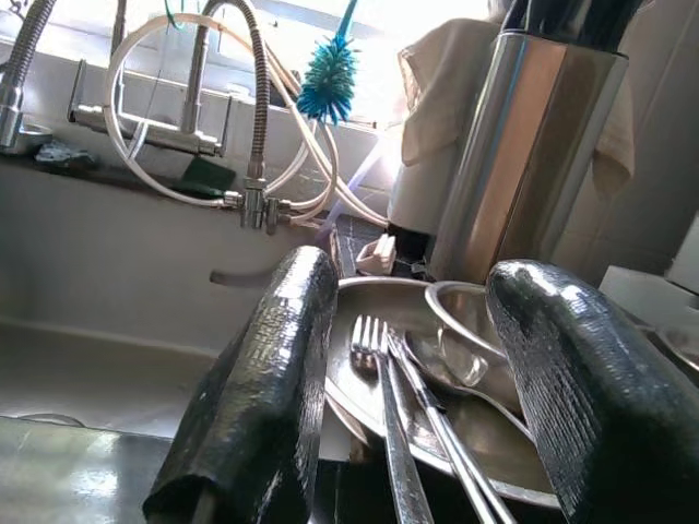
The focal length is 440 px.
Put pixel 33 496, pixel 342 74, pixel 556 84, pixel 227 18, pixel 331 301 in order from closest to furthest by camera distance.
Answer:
1. pixel 331 301
2. pixel 33 496
3. pixel 556 84
4. pixel 342 74
5. pixel 227 18

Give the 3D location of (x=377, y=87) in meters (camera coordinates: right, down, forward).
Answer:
(0.038, -0.232, 0.604)

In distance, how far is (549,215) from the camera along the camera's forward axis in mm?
393

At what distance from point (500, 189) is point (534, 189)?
0.095 ft

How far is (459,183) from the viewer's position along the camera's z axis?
0.412 meters

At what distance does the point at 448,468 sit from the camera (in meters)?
0.165

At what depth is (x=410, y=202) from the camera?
50.6 cm

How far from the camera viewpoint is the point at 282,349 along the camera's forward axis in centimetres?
6.2

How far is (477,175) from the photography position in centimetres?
39.6

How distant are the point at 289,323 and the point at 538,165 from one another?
14.51 inches

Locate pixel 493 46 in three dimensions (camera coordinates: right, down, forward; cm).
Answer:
(13.9, -20.3, 42.2)

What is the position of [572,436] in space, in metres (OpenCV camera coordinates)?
(0.034, 0.027, 0.065)

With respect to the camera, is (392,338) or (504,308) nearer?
(504,308)

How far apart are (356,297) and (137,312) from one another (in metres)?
0.437

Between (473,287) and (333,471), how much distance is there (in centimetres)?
17.1

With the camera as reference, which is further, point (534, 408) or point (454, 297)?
point (454, 297)

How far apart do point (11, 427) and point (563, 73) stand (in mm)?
423

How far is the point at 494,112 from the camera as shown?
0.383 meters

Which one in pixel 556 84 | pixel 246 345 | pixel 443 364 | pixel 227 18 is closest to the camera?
pixel 246 345

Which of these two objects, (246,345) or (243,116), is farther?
(243,116)

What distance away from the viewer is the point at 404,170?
498mm

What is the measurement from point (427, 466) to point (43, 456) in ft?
0.469

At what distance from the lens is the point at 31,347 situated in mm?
569
